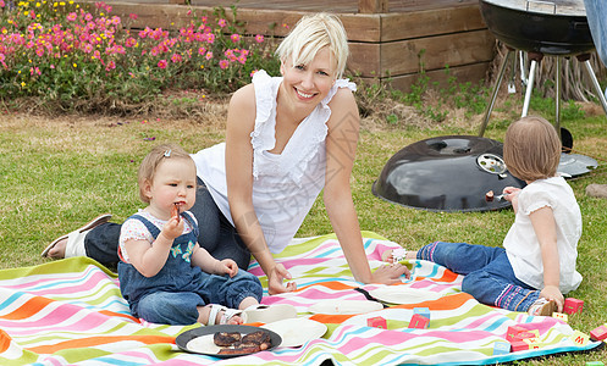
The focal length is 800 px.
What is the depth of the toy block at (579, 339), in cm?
264.8
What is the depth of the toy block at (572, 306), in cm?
299.2
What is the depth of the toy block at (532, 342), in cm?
264.1
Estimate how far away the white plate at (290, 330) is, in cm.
279.3
